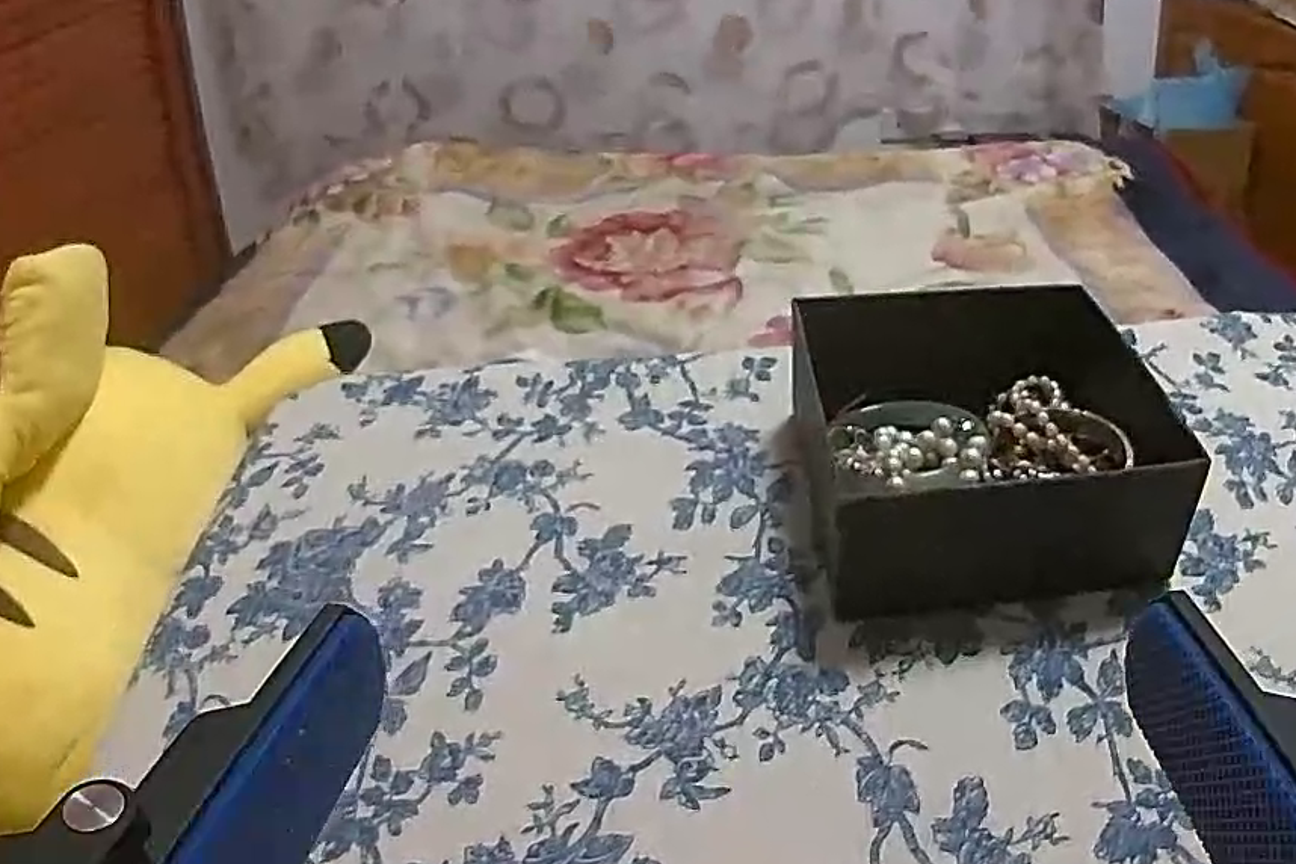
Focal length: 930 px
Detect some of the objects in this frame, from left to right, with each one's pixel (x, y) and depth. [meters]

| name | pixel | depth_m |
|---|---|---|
| floral bed | [452, 254] | 1.209 |
| black box | [953, 547] | 0.289 |
| blue plastic bag | [1210, 97] | 1.855 |
| cardboard box | [1218, 162] | 1.845 |

